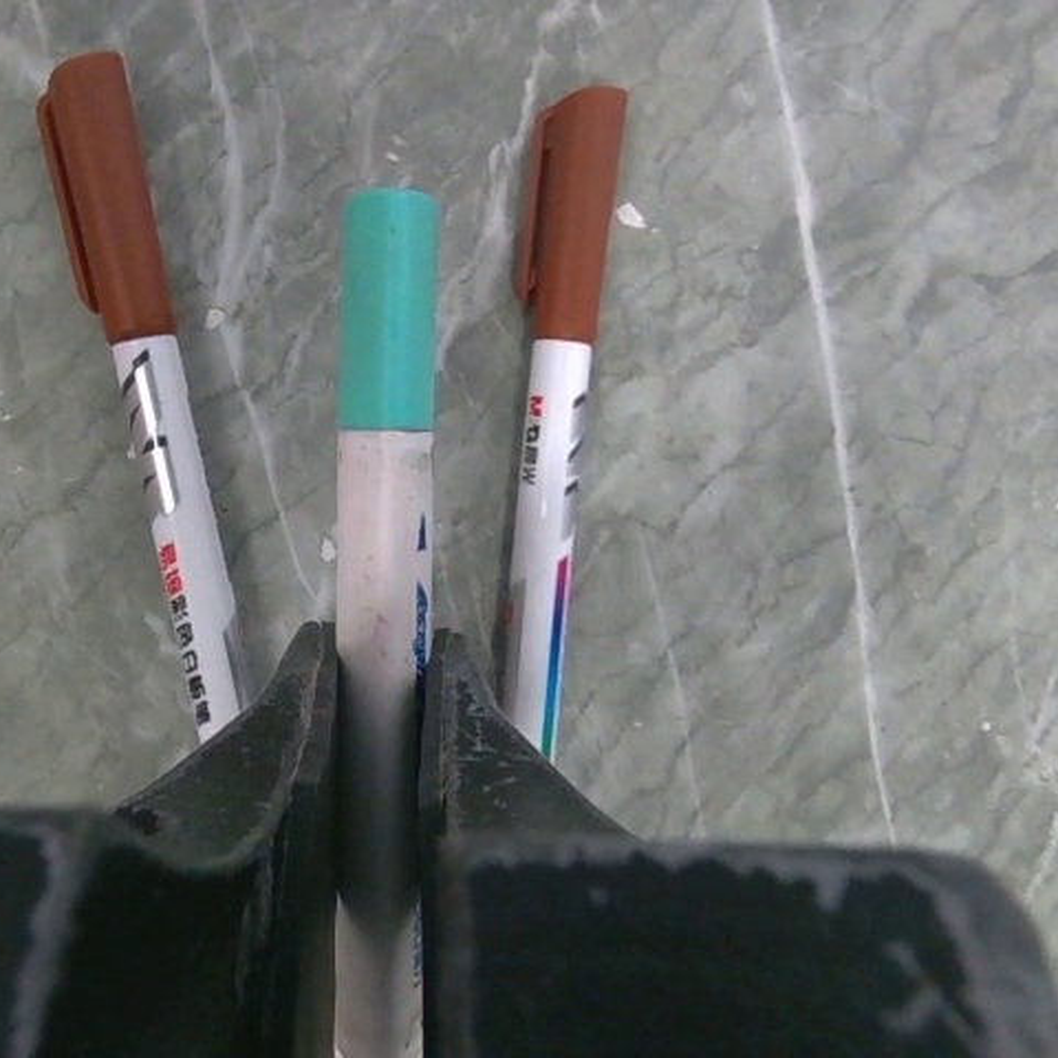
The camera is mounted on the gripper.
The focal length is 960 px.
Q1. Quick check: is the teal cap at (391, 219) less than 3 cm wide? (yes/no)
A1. yes

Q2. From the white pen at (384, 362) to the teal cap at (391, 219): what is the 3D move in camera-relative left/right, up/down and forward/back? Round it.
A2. 0 cm to the right, 2 cm up, 0 cm forward

